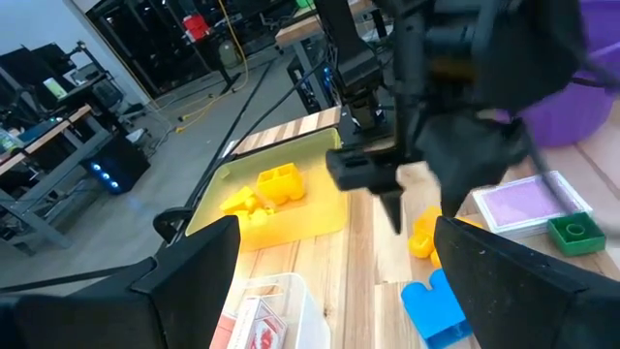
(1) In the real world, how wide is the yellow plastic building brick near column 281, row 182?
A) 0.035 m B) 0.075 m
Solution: B)
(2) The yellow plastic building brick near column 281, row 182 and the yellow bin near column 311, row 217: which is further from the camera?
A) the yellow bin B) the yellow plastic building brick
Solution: B)
